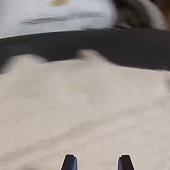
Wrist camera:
Which one's nearer, the cream knitted garment seen at 44,115 or the dark round table seen at 133,45?
[1] the cream knitted garment
[2] the dark round table
[1] the cream knitted garment
what is distance of the white pillow seen at 44,3 to the camera
[1] 42 in
[2] 24 in
[3] 13 in
[2] 24 in
How far is the spot at 109,108 from where the picture was taken?
[1] 5 in
[2] 9 in
[3] 18 in
[2] 9 in
In this picture, how far from the camera is the spot at 80,98?
[1] 14 in
[2] 9 in
[2] 9 in
Taking depth into account, what's the distance between the white pillow seen at 44,3 and the cream knitted garment seen at 44,115?
[1] 11 in
[2] 20 in
[3] 35 in
[4] 6 in
[2] 20 in
Could you check if the spot at 68,143 is closer to the camera than 17 in?
[1] Yes
[2] No
[1] Yes
Estimate the true distance between the spot at 68,143 and the dark round table seen at 133,45.
[1] 4 in
[2] 6 in
[3] 10 in
[3] 10 in
